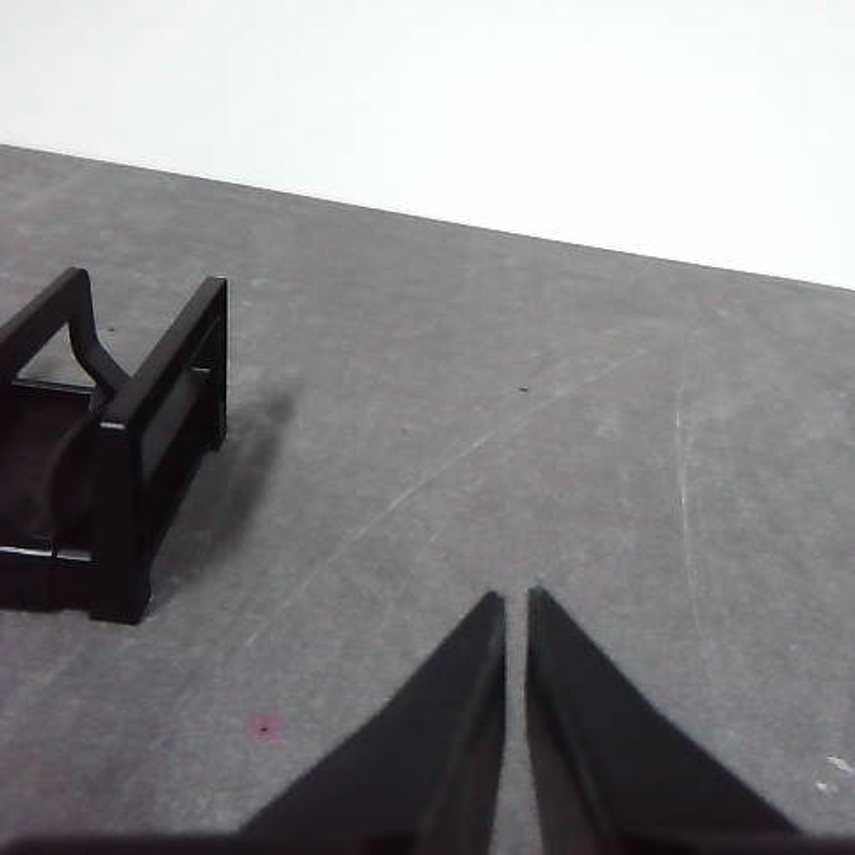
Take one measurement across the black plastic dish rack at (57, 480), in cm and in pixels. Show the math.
True size: about 12.4 cm
Edges: (51, 608), (84, 271)
Size in pixels = sqrt((84 - 51)^2 + (608 - 271)^2) = 339 px
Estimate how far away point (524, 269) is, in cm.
63.4
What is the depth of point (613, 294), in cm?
62.5
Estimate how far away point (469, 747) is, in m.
0.086
